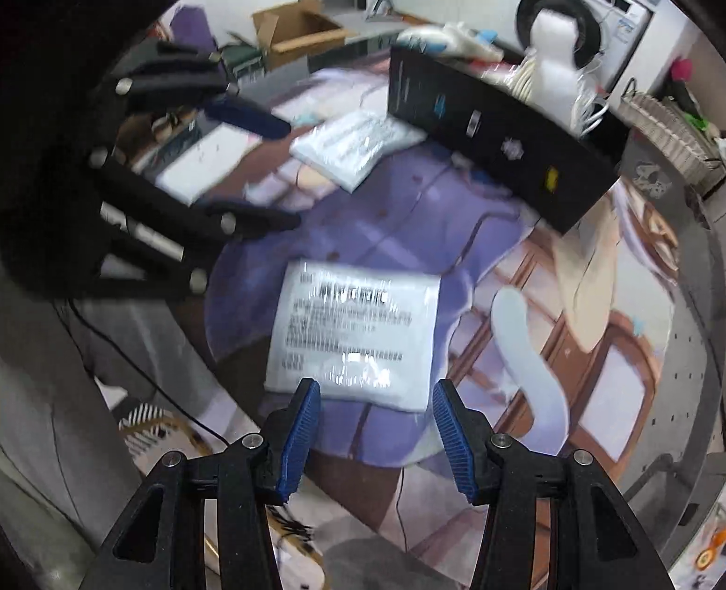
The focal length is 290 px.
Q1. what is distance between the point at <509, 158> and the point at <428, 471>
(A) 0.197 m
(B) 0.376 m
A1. A

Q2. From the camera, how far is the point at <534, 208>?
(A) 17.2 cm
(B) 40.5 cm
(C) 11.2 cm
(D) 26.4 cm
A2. A

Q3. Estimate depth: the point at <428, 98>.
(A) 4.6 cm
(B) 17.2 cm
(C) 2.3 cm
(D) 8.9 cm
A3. B

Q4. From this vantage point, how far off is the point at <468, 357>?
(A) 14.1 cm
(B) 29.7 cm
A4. A

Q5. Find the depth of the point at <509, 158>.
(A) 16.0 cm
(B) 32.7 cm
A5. A

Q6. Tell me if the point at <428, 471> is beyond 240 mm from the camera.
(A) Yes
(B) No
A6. B

